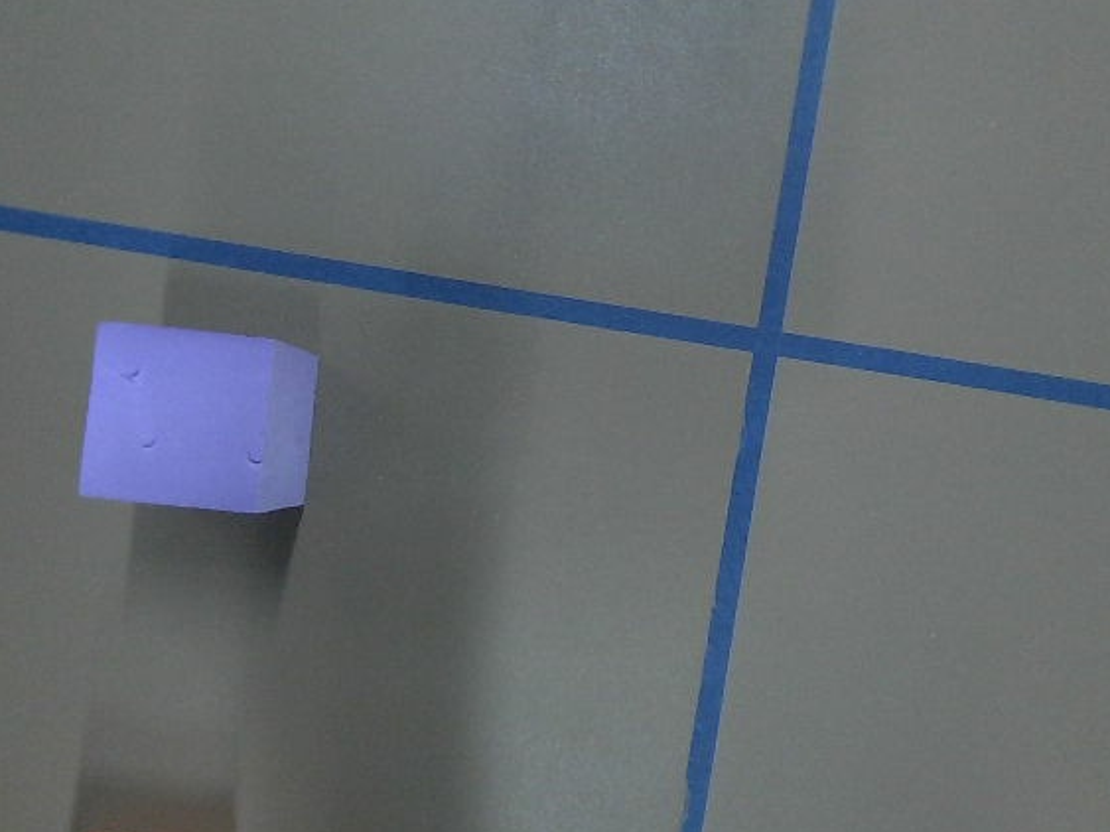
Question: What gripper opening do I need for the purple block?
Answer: 7.9 centimeters.

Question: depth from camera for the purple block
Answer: 30.9 centimeters.

